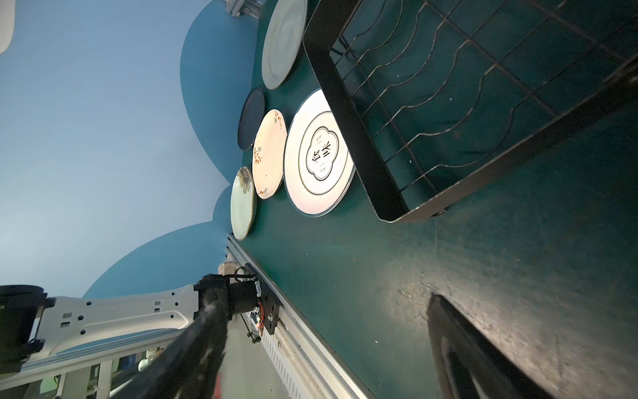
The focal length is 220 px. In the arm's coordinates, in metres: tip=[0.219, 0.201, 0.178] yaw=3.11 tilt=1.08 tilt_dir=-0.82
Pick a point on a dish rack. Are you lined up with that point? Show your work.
Dish rack: at (457, 85)
Going straight down, the gripper lands at: (474, 270)
Offset right in the image ≈ 0.009 m, ignoring height (the point only appears left of the landing spot because of the viewpoint)
Offset up in the image ≈ 0.160 m
Image right, in the arm's axes = (cos(yaw), sin(yaw)) = (cos(3.11), sin(3.11)) = (-1.000, 0.032)
Image up, in the arm's axes = (-sin(yaw), cos(yaw)) = (-0.032, -1.000)
Move = offset right × image right + offset up × image up = 0.009 × (-1.000, 0.032) + 0.160 × (-0.032, -1.000) = (-0.014, -0.160) m
Goal = tip + move = (0.219, 0.201) + (-0.014, -0.160) = (0.205, 0.041) m
Distance to move = √((-0.014)² + (-0.160)²) = 0.161 m
Lined up (within 0.02 m)? 0.161 ≥ 0.02, so no
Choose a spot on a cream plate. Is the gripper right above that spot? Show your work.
Cream plate: at (317, 161)
Going straight down, the gripper lands at: (474, 270)
Offset right in the image ≈ -0.216 m
Offset up in the image ≈ 0.144 m
Image right, in the arm's axes = (cos(yaw), sin(yaw)) = (cos(3.11), sin(3.11)) = (-1.000, 0.032)
Image up, in the arm's axes = (-sin(yaw), cos(yaw)) = (-0.032, -1.000)
Move = offset right × image right + offset up × image up = -0.216 × (-1.000, 0.032) + 0.144 × (-0.032, -1.000) = (0.211, -0.151) m
Goal = tip + move = (0.219, 0.201) + (0.211, -0.151) = (0.430, 0.050) m
Distance to move = √(0.211² + (-0.151)²) = 0.259 m
Lined up (within 0.02 m)? 0.259 ≥ 0.02, so no
